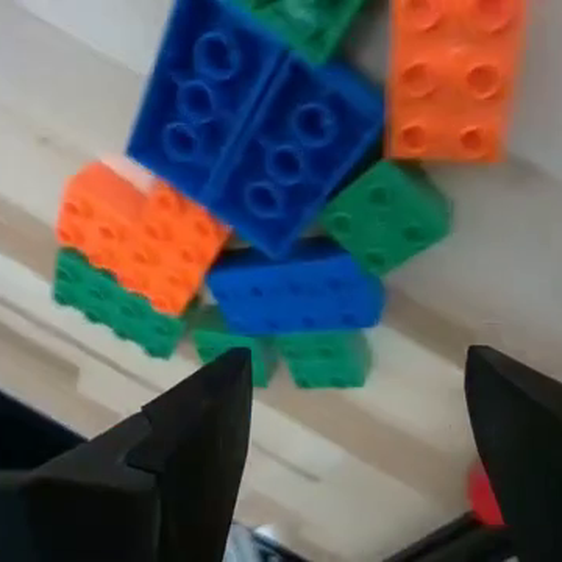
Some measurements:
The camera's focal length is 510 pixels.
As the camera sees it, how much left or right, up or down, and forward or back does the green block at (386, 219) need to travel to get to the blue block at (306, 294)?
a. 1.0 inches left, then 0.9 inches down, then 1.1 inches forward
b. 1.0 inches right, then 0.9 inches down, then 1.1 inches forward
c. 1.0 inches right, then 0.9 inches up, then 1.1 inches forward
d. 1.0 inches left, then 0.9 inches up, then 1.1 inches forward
a. 1.0 inches left, then 0.9 inches down, then 1.1 inches forward
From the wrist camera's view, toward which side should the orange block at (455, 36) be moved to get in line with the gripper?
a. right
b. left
b. left
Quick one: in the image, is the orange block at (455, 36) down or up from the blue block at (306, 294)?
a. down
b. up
b. up
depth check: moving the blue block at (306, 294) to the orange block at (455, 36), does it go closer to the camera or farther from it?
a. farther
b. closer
b. closer
